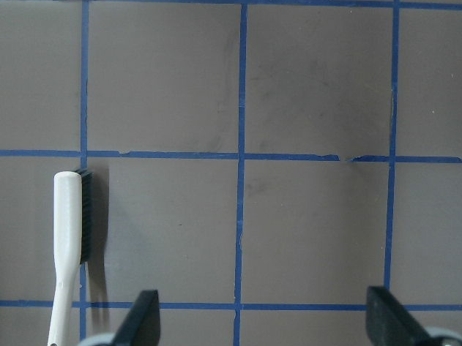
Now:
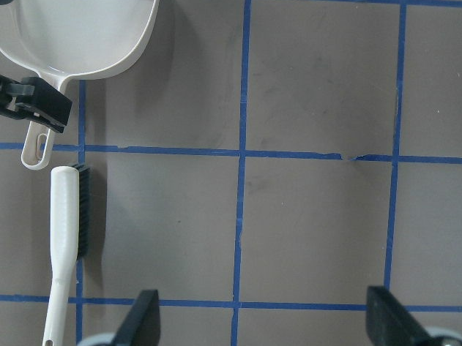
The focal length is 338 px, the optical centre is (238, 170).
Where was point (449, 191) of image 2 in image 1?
[447, 190]
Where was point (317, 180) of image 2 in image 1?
[315, 181]
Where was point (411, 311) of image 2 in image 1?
[411, 311]
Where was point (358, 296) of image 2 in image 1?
[358, 296]
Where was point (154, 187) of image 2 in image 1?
[155, 191]
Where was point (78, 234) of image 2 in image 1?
[81, 238]
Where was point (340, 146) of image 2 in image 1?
[338, 148]
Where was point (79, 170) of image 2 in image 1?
[81, 175]
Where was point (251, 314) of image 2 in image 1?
[253, 316]
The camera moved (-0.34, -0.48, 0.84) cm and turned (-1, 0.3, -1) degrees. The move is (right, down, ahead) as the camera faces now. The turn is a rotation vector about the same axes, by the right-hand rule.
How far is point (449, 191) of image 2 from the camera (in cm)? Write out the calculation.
In image 1: (447, 190)
Lens distortion: small
With the camera's turn undone = (447, 190) rotated by (1, -0.3, 1) degrees = (444, 188)
Shift in x = 444 - 449 = -5 px, too small to triangulate
Depth ~ 52.4 cm
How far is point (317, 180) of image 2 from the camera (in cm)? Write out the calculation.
In image 1: (315, 181)
Lens distortion: small
With the camera's turn undone = (315, 181) rotated by (1, -0.3, 1) degrees = (313, 176)
Shift in x = 313 - 317 = -4 px, too small to triangulate
Depth ~ 51.9 cm
